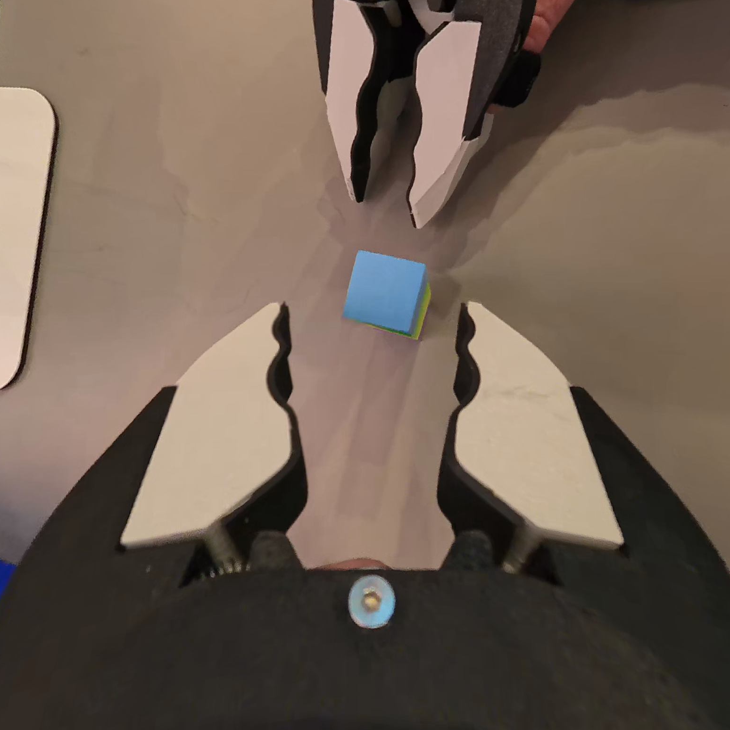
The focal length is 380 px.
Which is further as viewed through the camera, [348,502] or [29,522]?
[29,522]

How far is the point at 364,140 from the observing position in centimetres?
19.6

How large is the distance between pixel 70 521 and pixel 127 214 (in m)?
0.269

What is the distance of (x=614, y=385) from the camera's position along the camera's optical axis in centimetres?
20.9

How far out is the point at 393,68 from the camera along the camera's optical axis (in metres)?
0.187

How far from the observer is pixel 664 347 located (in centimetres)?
20.3

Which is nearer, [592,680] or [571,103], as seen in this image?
[592,680]

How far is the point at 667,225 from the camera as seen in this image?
0.651 ft

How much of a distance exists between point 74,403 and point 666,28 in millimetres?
441

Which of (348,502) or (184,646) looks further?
(348,502)

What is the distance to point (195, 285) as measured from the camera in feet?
0.849

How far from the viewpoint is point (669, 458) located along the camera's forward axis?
20.6 centimetres

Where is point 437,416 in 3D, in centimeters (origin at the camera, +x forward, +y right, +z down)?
(23.1, 4.5, 3.0)

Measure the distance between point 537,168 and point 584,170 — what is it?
26 mm

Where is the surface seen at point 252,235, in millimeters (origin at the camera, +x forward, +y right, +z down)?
(249, -74, -88)

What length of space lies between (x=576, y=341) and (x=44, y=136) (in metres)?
0.391

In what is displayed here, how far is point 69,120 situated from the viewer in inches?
10.71

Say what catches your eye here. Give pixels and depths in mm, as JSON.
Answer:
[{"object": "blue cube", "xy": [385, 291], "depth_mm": 140}]
